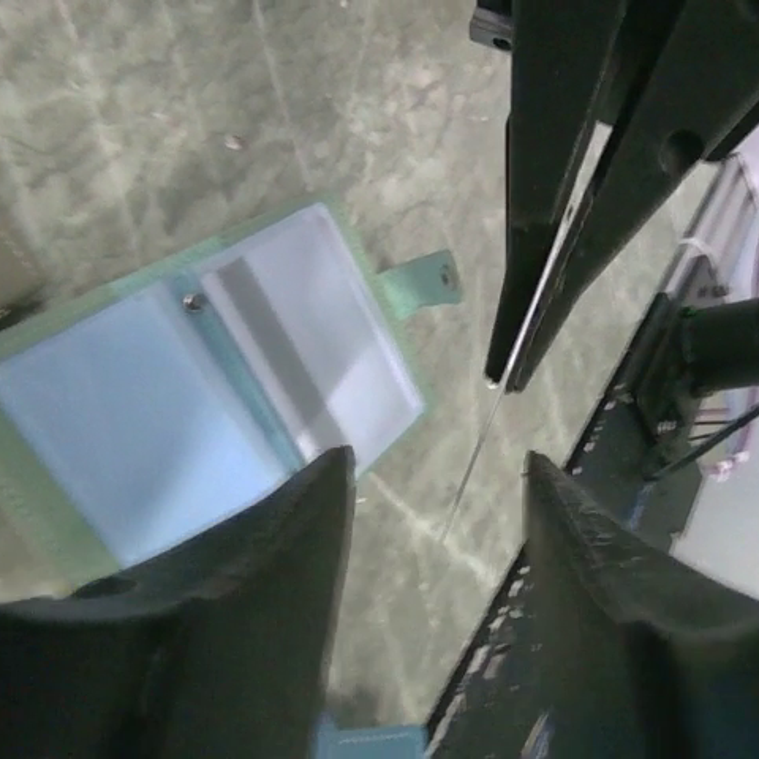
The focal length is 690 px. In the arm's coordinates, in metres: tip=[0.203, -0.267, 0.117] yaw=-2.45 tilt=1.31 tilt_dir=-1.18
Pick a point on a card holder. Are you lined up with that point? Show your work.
Card holder: at (143, 407)
Where the gripper would land if lowered vertically: (215, 496)
Offset right in the image ~ -0.027 m
Offset up in the image ~ 0.022 m
Image right, in the arm's axes = (cos(yaw), sin(yaw)) = (cos(-2.45), sin(-2.45)) = (-0.770, -0.638)
Image up, in the arm's axes = (-sin(yaw), cos(yaw)) = (0.638, -0.770)
Move = offset right * image right + offset up * image up = -0.027 * (-0.770, -0.638) + 0.022 * (0.638, -0.770) = (0.035, 0.000) m
New position = tip + move = (0.203, -0.267) + (0.035, 0.000) = (0.238, -0.267) m
Length of the move = sqrt(0.035**2 + 0.000**2) = 0.035 m
Lined up (within 0.02 m)? 0.035 >= 0.02, so no
